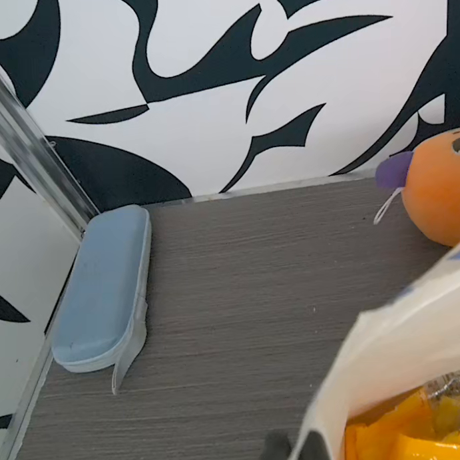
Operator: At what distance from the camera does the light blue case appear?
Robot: Its depth is about 42.8 centimetres.
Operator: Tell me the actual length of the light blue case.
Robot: About 17.5 centimetres, I think.
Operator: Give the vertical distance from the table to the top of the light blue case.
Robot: Its top is 3.8 centimetres up.
